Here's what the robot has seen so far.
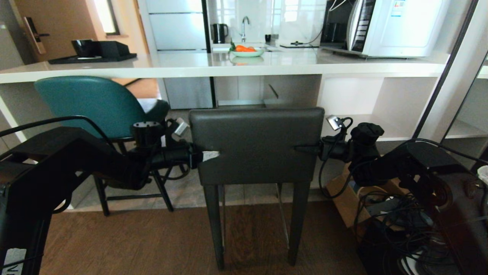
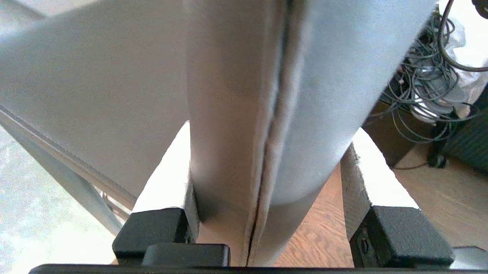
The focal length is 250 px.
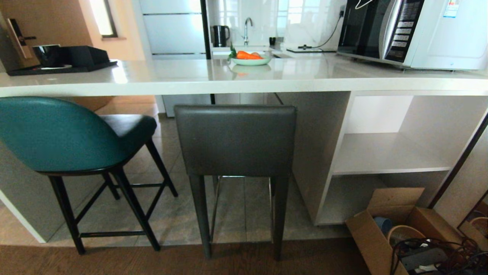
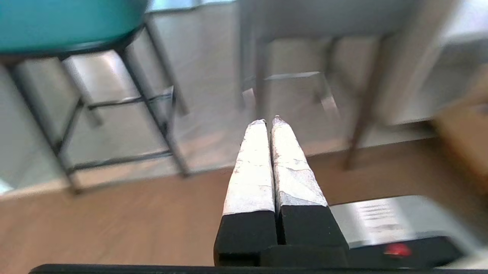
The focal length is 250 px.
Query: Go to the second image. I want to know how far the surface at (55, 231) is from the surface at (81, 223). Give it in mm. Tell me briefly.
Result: About 65 mm apart.
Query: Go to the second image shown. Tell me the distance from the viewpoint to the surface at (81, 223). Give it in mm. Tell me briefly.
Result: Estimated at 694 mm.
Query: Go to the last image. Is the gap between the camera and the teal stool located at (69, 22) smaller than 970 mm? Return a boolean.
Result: True
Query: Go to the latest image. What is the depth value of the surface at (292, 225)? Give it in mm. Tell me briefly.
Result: 73 mm from the camera.
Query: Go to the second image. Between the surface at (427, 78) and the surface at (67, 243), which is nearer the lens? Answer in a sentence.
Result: I'd say the surface at (427, 78).
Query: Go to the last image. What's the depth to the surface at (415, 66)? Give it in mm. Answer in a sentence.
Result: The surface at (415, 66) sits about 769 mm away.
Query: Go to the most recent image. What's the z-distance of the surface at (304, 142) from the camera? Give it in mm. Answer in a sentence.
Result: It's roughly 972 mm from the lens.
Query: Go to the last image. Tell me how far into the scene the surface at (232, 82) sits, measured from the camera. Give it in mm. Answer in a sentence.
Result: I'd estimate 1280 mm.
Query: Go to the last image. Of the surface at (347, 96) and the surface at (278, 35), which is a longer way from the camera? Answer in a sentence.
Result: The surface at (347, 96) is the farther one.
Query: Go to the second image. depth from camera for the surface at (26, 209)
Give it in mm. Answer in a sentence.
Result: Its depth is about 712 mm.
